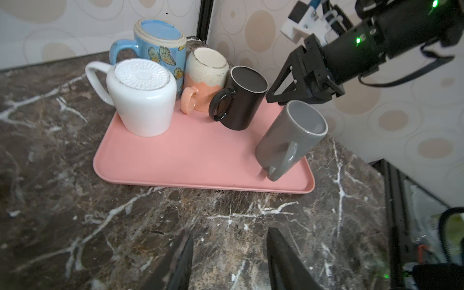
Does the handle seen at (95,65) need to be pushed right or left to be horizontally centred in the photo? right
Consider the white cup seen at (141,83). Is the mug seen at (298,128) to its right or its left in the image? right
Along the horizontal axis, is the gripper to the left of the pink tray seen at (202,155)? no
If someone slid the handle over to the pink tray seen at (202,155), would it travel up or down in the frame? down
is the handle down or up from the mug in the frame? up
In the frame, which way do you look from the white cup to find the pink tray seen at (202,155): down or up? down
